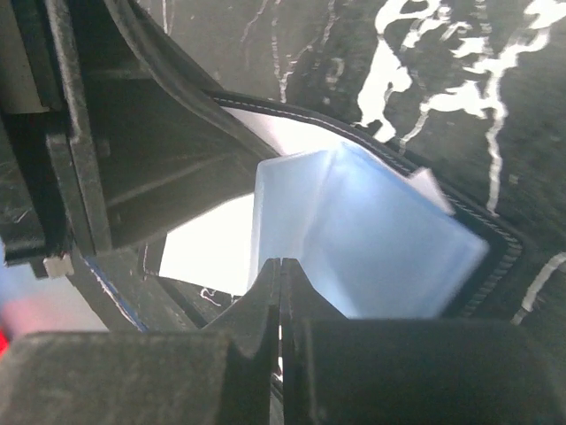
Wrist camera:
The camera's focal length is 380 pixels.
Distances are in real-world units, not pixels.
The distance from the spot at pixel [166, 85] to the spot at pixel [539, 186] is 12.1 centimeters.
The spot at pixel [539, 186] has a depth from the camera of 12.4 centimeters.
From the look of it, the spot at pixel [166, 85] is 10.5 centimeters from the camera.
Looking at the spot at pixel [43, 203] and the spot at pixel [295, 25], the camera sits closer to the spot at pixel [43, 203].
In camera coordinates, the spot at pixel [290, 286] has a depth of 10.8 centimeters.
